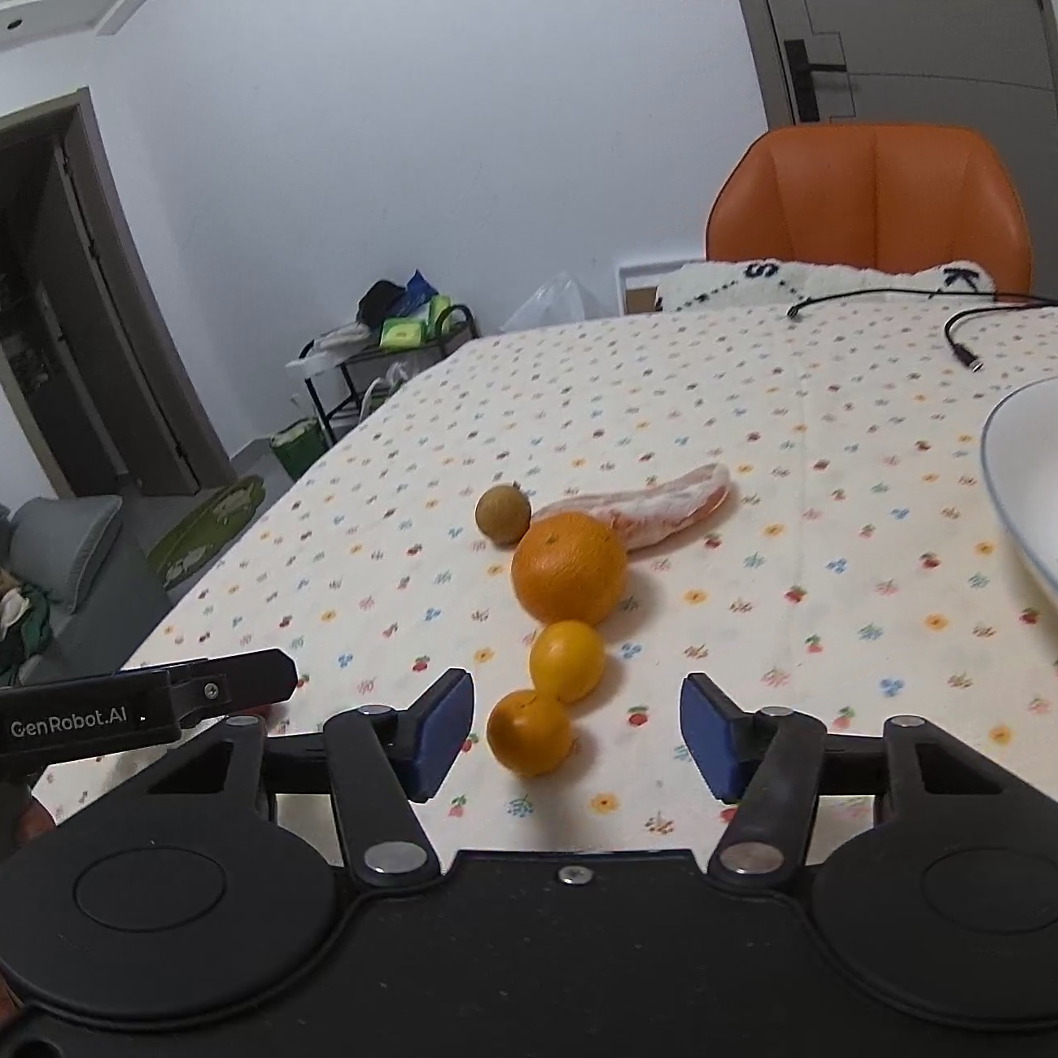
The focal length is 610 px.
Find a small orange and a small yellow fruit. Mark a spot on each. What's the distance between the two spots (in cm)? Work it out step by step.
Small orange: pixel (527, 732), depth: about 16.3 cm
Small yellow fruit: pixel (568, 659), depth: about 18.1 cm
Gap in the image plane: about 2.1 cm
Depth gap = 18.1 - 16.3 = 1.8 cm
Straight-line distance = sqrt(gap in the image plane^2 + depth gap^2) = sqrt(2.1^2 + 1.8^2) = 2.8 cm
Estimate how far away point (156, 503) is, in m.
2.594
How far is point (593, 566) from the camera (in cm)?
19.7
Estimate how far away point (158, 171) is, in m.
1.741
